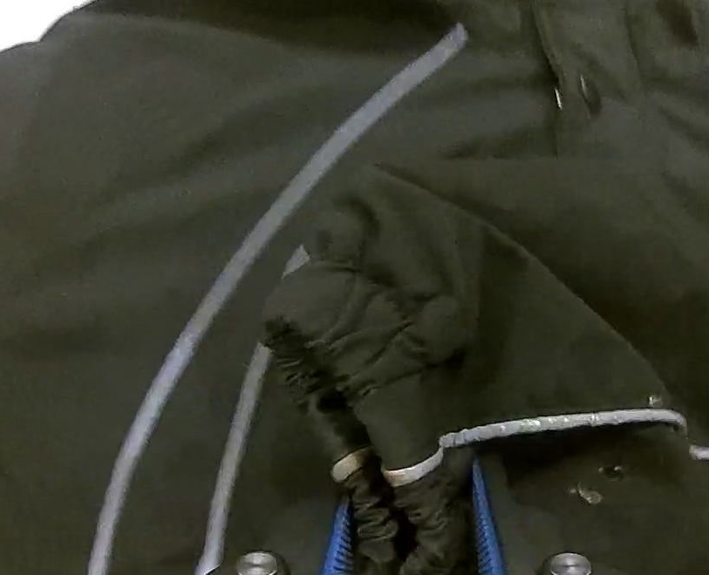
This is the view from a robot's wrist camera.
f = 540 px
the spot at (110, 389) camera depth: 11.7 cm
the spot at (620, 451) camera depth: 10.9 cm
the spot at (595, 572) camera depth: 6.7 cm
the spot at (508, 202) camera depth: 12.8 cm
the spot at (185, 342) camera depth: 12.3 cm
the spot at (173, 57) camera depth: 14.7 cm
